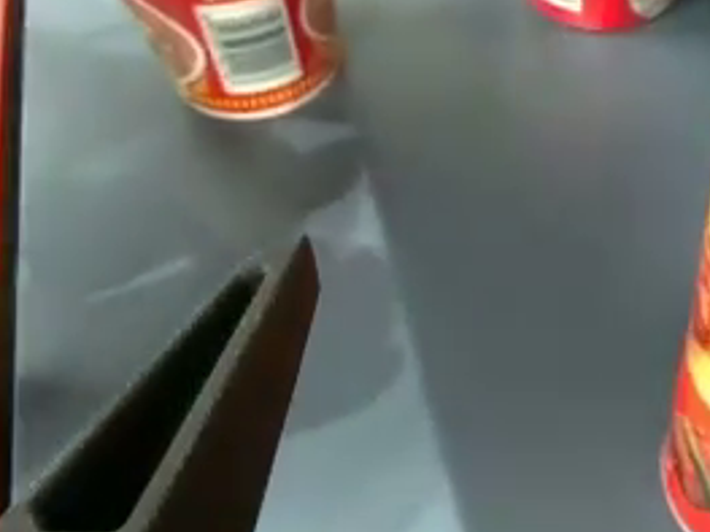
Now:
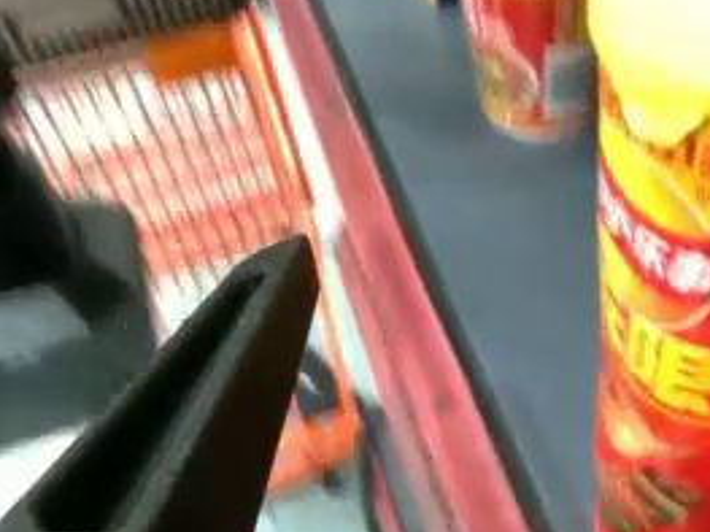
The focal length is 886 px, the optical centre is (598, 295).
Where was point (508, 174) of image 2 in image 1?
[167, 185]
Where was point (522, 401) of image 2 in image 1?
out of view
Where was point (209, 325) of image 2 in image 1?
on the gripper
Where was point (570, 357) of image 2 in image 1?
hidden
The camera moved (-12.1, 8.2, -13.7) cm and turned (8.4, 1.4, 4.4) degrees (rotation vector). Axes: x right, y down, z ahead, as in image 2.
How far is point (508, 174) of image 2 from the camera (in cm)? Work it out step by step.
Same point in image 1: (167, 185)
Lens distortion: small
Without the rotation = (167, 185) rotated by (-8.4, -1.4, -4.4) degrees = (140, 349)
Disparity in x = 140 - 508 = -368 px
Pixels from centre = 140 - 598 = -458 px
Depth = (focal length * move right - pixels from centre * move ahead) / disparity = (886 * (-12.1) - (-458) * (-13.7)) / (-368) = (-10720.6 - 6274.6) / (-368) = -16995.2 / (-368) = 46.2 cm
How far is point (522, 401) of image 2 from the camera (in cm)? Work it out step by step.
Same point in image 1: out of view, so can't triangulate
Depth by eye ≈ 36.5 cm
